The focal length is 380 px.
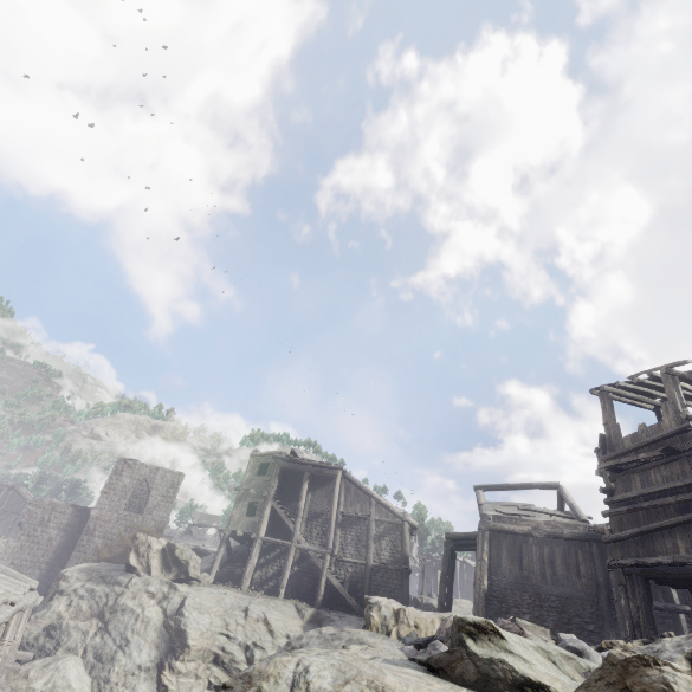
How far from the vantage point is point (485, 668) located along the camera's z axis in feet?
13.6

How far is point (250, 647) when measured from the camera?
56.8 feet

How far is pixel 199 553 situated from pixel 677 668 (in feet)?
118

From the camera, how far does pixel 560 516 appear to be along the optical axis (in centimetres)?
1991

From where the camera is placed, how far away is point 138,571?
19.8 metres

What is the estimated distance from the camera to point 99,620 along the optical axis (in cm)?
1773

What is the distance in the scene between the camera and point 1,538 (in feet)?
133

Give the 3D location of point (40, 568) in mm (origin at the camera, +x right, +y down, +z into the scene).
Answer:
(-24518, 17912, 29393)

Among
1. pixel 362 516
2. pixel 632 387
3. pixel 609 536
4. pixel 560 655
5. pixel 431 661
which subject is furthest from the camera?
pixel 362 516

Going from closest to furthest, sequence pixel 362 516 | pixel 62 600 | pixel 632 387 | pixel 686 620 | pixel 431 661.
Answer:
pixel 431 661 < pixel 632 387 < pixel 686 620 < pixel 62 600 < pixel 362 516

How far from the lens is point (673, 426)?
11.5 metres

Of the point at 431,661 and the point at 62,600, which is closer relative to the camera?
the point at 431,661

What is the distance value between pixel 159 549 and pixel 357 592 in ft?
41.8

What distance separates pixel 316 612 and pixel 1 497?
1956 inches

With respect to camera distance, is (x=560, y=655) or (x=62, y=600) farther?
(x=62, y=600)

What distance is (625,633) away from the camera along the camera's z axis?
46.8 feet

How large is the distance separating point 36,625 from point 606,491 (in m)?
25.9

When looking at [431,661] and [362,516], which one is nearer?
[431,661]

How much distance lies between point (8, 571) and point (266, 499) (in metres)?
13.6

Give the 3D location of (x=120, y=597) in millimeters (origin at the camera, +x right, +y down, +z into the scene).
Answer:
(-11448, 12780, 18598)

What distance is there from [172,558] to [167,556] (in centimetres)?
29

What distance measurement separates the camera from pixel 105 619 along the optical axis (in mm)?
17756

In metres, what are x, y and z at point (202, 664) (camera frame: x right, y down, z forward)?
(-6.41, 14.21, 16.44)
